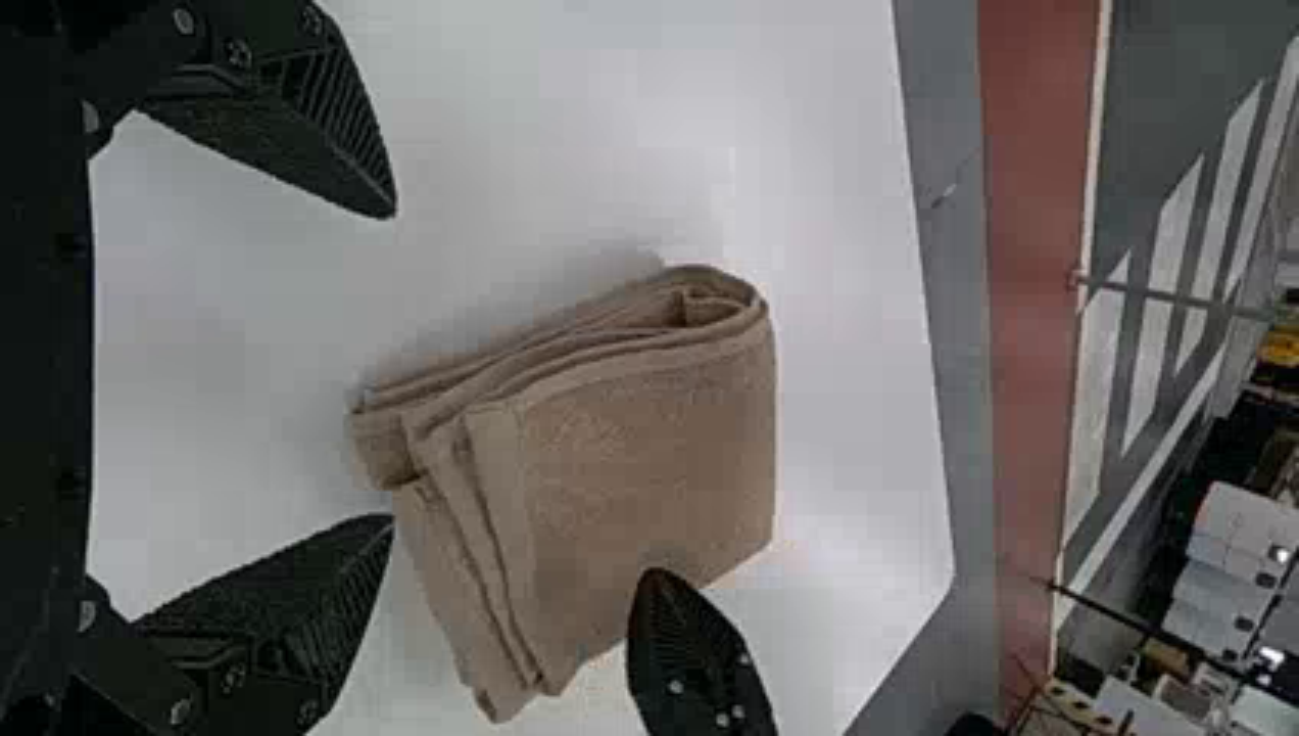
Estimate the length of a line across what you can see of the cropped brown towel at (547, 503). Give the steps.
Real size ≈ 18.8 cm
Edges: (416, 563), (773, 401)
Apparent size = √((773 − 416)² + (563 − 401)²) = 392 px
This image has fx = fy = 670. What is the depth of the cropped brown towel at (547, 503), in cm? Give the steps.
Distance = focal length × real size ÷ apparent size = 670 × 18.8 ÷ 392 = 32.1 cm
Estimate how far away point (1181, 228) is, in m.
4.110
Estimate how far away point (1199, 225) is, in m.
4.380
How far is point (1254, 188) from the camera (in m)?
5.084
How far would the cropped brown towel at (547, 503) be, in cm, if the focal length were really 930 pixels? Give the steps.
Distance = focal length × real size ÷ apparent size = 930 × 18.8 ÷ 392 = 44.6 cm
